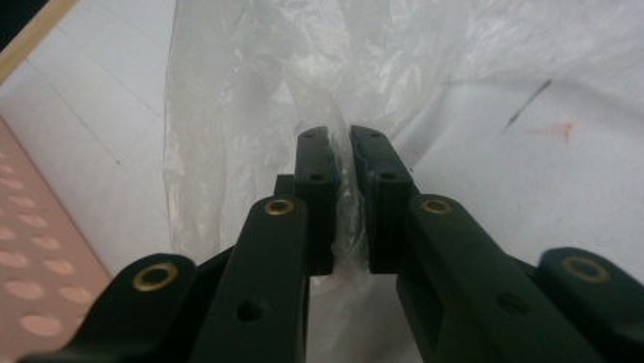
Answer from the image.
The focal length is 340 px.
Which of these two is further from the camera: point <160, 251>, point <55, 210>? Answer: Point <55, 210>.
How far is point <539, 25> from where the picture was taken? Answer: ~0.115 meters.
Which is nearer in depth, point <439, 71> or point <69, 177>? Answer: Point <439, 71>.
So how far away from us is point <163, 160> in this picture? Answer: ~0.154 meters.
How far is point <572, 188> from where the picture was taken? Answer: ~0.095 meters.
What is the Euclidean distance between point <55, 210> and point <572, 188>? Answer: ~0.203 meters.
